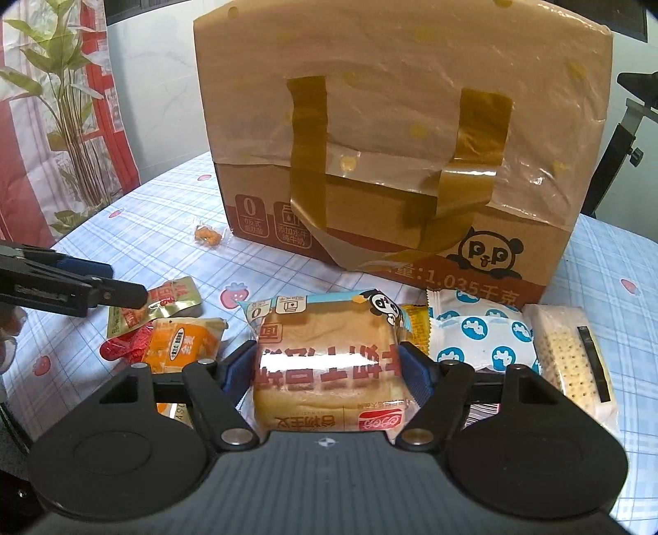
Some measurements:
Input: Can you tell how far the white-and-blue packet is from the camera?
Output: About 0.161 metres.
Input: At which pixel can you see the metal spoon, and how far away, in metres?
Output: Not in frame.
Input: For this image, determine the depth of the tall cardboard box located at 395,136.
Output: About 0.171 metres.
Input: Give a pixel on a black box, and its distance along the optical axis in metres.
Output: Can't see any black box.
